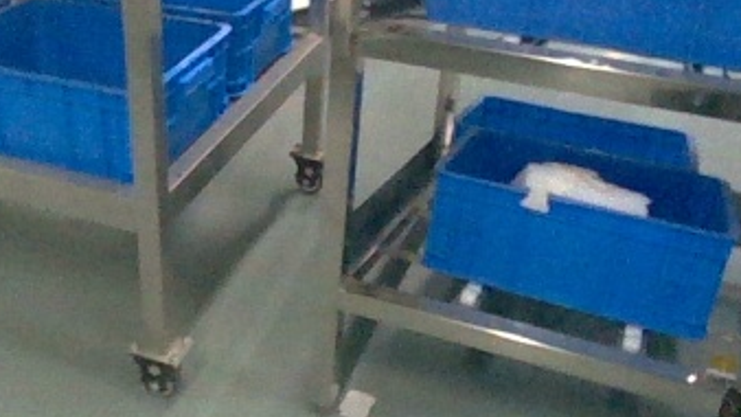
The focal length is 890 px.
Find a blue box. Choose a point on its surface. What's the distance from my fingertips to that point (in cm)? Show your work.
Where the fingertips would meet: pixel (349, 412), depth ≈ 10.0 cm
Blue box: pixel (481, 244), depth ≈ 134.8 cm
Ahead = object depth - fingertip depth = 134.8 - 10.0 = 124.8 cm
Right of the fingertips ≈ 30.7 cm
Down from the fingertips ≈ 2.8 cm
Total distance = √(ahead² + right² + down²) = √(124.8² + 30.7² + 2.8²) = 128.6 cm
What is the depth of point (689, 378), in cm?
120.4
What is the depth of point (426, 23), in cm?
118.9
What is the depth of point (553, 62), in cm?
106.2
